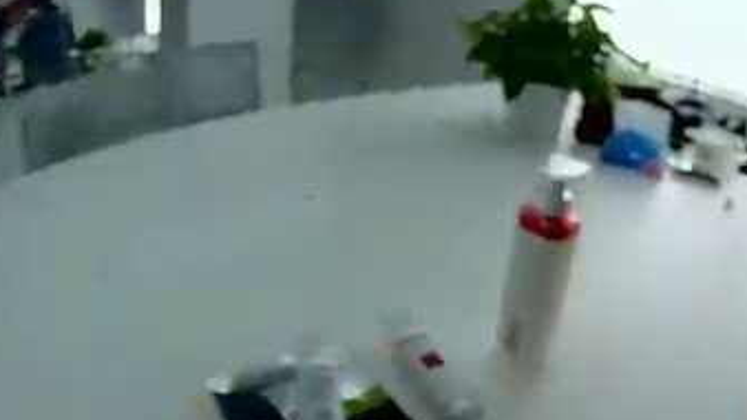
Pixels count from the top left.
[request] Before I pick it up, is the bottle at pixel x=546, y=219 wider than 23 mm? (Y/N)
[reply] Y.
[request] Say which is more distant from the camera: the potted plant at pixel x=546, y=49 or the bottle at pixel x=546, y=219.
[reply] potted plant
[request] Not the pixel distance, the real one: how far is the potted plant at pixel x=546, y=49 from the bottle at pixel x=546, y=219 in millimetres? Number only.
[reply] 720
